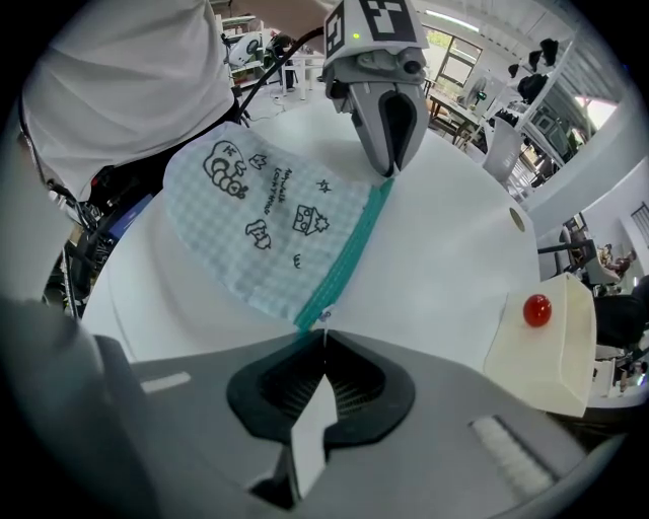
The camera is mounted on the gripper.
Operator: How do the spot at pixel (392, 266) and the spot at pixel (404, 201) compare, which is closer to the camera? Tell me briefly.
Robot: The spot at pixel (392, 266), by the look of it.
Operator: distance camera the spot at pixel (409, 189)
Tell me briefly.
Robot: About 172 mm from the camera.
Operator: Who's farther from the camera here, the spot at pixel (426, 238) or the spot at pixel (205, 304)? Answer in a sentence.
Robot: The spot at pixel (426, 238) sits farther back.
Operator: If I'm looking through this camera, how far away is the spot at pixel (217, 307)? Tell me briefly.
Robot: 106 mm or so.
